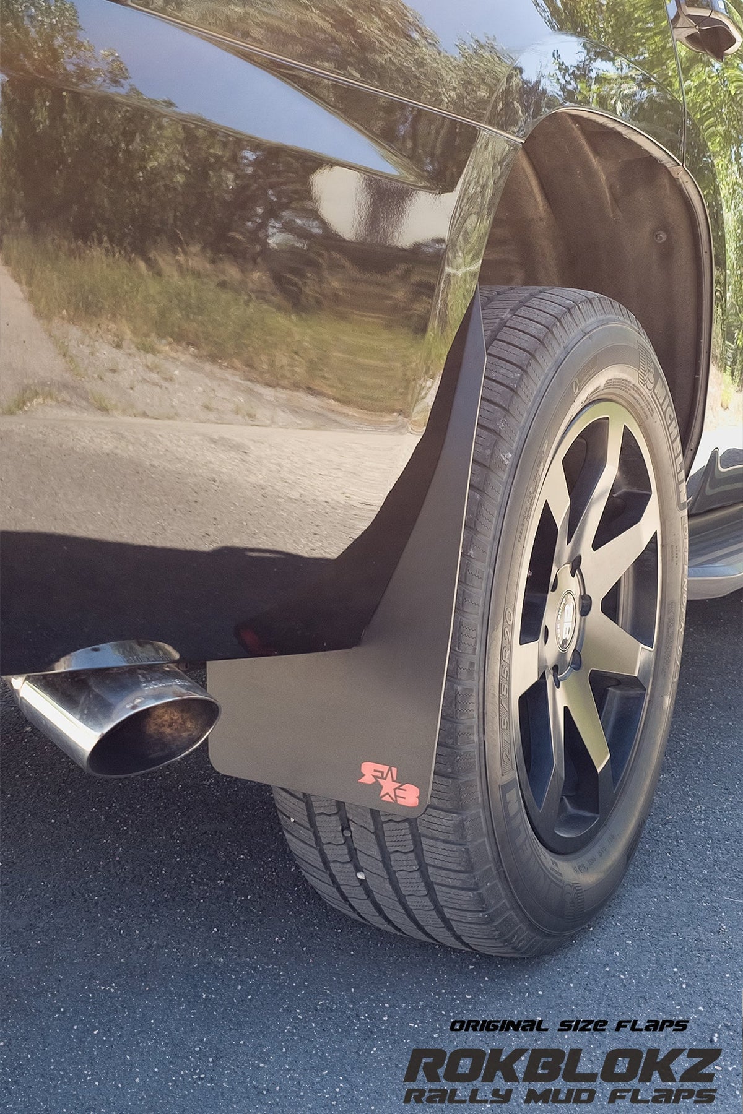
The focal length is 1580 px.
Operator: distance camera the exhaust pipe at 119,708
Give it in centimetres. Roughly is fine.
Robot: Approx. 149 cm
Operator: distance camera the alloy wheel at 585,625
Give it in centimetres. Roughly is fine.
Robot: Approx. 194 cm
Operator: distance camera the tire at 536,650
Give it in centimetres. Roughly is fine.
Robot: Approx. 179 cm
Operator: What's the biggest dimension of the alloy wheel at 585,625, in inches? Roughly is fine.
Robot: Approx. 22 in
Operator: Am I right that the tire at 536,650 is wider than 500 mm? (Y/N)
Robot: N
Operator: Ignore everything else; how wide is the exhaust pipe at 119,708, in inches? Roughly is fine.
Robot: Approx. 5 in
